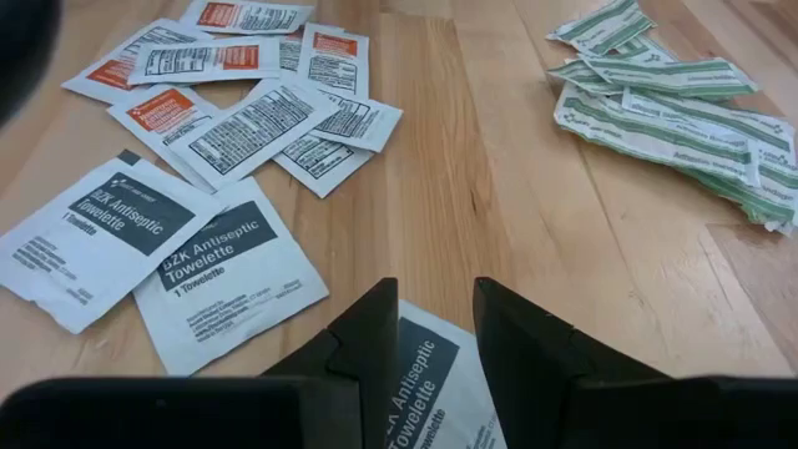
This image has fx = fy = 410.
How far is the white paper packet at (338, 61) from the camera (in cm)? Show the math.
Physical size ≈ 3.3 cm
Edge pixels: (300, 53), (368, 68)
Size in pixels = sqrt((368 - 300)^2 + (68 - 53)^2) = 70 px
Distance = focal length * physical size / size in pixels = 410 * 3.3 / 70 = 19.3 cm
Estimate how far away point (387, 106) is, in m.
0.178
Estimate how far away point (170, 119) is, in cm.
16.2
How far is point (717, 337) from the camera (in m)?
0.135
